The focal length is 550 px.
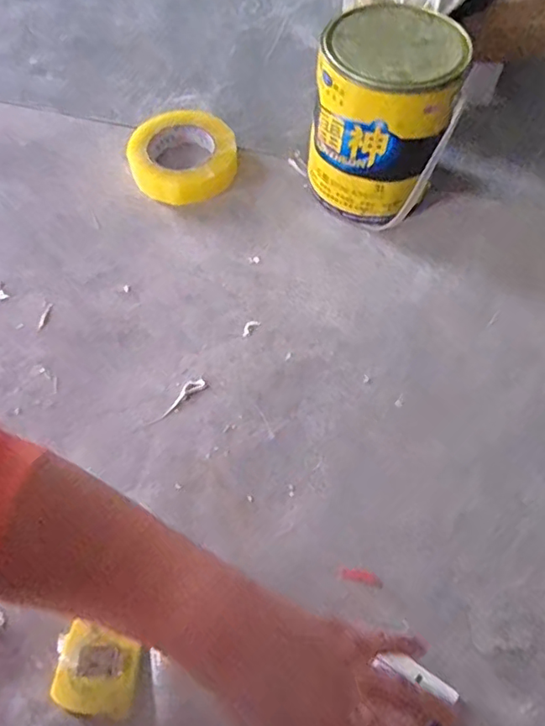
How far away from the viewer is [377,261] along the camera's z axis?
0.589 m

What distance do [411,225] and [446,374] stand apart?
187 millimetres

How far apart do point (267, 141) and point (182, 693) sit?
0.581m

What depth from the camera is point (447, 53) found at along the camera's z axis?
1.560 ft

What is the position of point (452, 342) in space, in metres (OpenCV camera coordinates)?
(0.176, -0.021, 0.540)

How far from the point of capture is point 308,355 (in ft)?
1.776

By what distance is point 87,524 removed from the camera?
0.331 meters

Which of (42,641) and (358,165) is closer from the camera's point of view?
(42,641)

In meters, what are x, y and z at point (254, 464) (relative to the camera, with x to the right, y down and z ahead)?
(-0.016, 0.089, 0.497)

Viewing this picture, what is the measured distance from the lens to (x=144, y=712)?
0.408 m

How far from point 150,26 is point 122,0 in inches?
3.01

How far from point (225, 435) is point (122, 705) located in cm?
21.1

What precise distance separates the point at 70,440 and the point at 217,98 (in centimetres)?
48.3

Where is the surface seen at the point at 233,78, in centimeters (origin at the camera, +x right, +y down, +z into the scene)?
(-5.5, -39.7, 73.2)

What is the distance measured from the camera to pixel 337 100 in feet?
1.621

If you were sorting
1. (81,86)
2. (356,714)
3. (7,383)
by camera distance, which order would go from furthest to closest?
1. (81,86)
2. (7,383)
3. (356,714)

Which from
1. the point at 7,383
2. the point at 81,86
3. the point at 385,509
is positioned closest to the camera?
the point at 385,509

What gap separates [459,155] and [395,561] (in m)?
0.461

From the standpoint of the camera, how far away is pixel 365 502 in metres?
0.481

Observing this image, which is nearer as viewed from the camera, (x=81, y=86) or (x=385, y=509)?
(x=385, y=509)

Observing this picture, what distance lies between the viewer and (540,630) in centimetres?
43.9

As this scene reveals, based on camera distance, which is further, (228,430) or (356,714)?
(228,430)

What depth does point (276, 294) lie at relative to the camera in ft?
1.880
